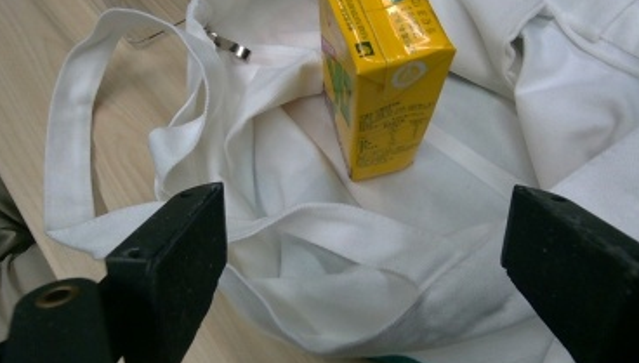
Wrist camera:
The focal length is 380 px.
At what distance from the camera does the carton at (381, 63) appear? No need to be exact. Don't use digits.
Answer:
fourteen centimetres
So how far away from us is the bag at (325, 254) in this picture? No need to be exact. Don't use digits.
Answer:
eighteen centimetres
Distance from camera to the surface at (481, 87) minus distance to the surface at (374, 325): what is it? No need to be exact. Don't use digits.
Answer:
twelve centimetres
